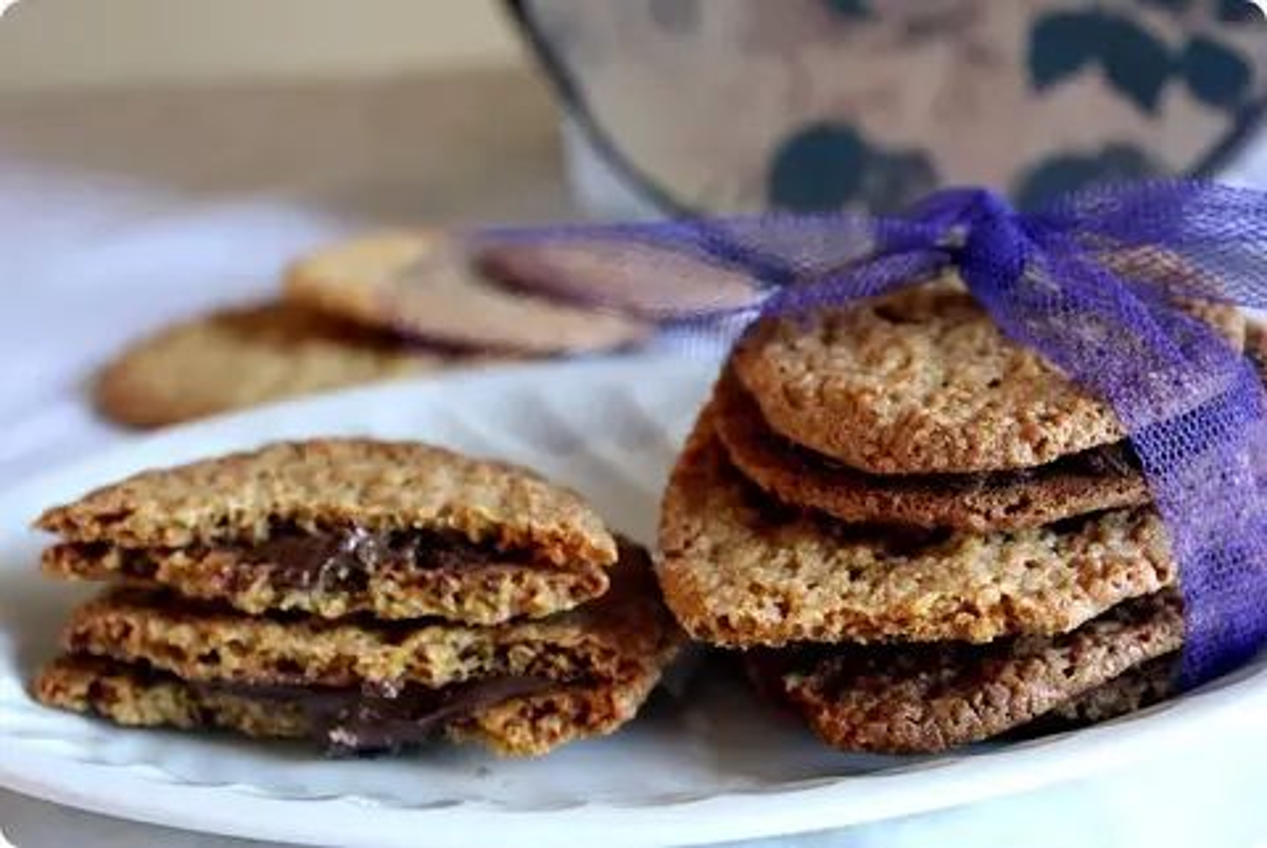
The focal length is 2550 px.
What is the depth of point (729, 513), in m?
0.297
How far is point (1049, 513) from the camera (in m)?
0.278
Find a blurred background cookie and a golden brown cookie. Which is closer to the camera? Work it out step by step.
Blurred background cookie: pixel (249, 363), depth ~ 42.5 cm
Golden brown cookie: pixel (368, 672), depth ~ 28.6 cm
Depths: 28.6 < 42.5
Closer: golden brown cookie
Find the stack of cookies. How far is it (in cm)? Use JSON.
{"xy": [357, 603], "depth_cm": 28.7}
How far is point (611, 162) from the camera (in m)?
0.486
